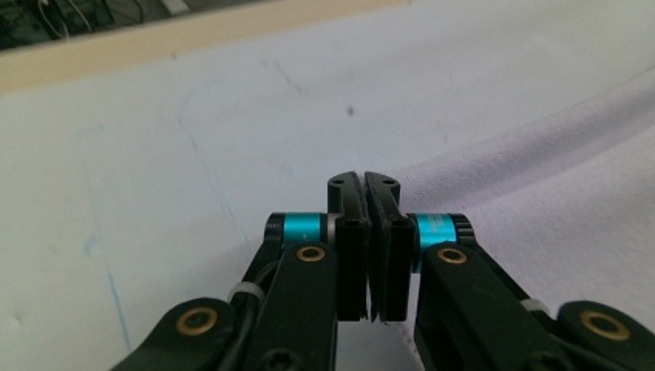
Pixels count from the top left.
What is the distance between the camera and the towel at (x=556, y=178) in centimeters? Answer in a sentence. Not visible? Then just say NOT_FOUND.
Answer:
It's roughly 18.9 cm from the lens.
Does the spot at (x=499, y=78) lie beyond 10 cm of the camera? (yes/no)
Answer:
Yes
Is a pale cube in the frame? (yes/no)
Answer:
No
